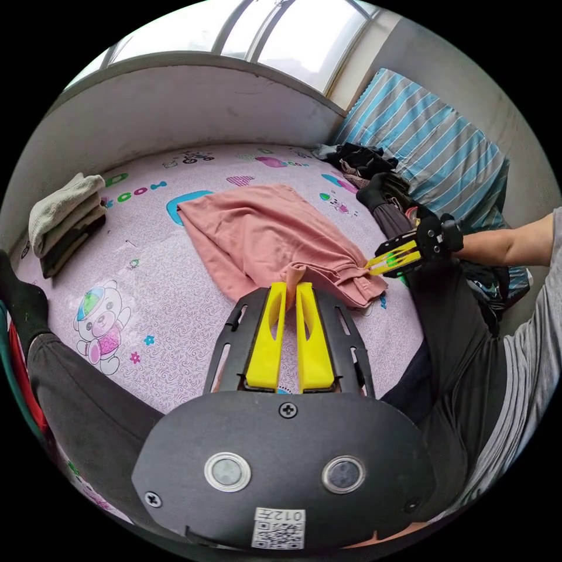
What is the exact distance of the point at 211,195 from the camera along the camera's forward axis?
379 mm

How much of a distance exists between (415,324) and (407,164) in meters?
1.32

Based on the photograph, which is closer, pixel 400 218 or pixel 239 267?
pixel 239 267

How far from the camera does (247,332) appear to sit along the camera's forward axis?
8.3 cm

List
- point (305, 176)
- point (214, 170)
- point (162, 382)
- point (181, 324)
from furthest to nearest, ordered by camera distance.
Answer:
point (305, 176), point (214, 170), point (181, 324), point (162, 382)

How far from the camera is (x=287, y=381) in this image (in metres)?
0.24

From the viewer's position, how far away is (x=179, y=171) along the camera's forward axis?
1.535ft

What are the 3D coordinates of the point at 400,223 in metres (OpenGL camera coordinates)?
(0.510, 0.271, -0.576)

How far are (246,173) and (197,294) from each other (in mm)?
553

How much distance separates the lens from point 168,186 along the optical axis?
0.41 metres

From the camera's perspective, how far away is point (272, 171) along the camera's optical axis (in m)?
0.64

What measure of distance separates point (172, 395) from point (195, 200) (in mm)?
432

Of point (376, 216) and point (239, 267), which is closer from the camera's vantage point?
point (239, 267)

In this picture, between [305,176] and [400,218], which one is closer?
[400,218]

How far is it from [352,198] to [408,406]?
89.0cm

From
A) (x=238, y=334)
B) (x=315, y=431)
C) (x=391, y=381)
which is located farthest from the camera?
(x=391, y=381)

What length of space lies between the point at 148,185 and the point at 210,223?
1.157 feet

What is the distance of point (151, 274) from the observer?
0.857 ft

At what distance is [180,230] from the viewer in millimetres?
332

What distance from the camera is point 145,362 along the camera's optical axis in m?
0.19

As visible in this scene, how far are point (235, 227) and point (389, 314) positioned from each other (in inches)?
17.84

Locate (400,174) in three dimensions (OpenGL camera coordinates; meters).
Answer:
(0.945, 0.898, -0.941)

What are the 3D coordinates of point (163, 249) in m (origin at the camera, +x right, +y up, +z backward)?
(-0.256, 0.079, -0.295)
